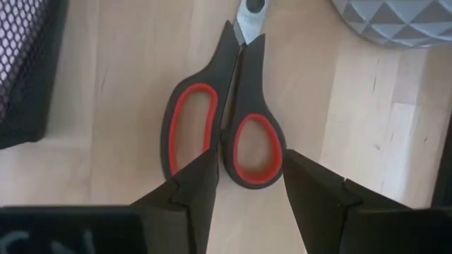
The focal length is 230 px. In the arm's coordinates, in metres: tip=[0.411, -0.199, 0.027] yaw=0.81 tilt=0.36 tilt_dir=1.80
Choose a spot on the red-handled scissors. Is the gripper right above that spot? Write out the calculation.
Red-handled scissors: pixel (244, 99)
Going straight down, the gripper lands at: (233, 155)
Gap right in the picture: about 0.005 m
Gap up in the picture: about 0.032 m
Picture right, in the arm's axes = (cos(yaw), sin(yaw)) = (cos(0.81), sin(0.81)) = (0.689, 0.724)
Picture up, in the arm's axes = (-sin(yaw), cos(yaw)) = (-0.724, 0.689)
Move = gap right * picture right + gap up * picture up = 0.005 * (0.689, 0.724) + 0.032 * (-0.724, 0.689) = (-0.020, 0.026) m
Target = tip + move = (0.411, -0.199) + (-0.020, 0.026) = (0.391, -0.173) m
Distance to move = sqrt((-0.020)^2 + 0.026^2) = 0.033 m
Lined up (within 0.02 m)? 0.033 >= 0.02, so no
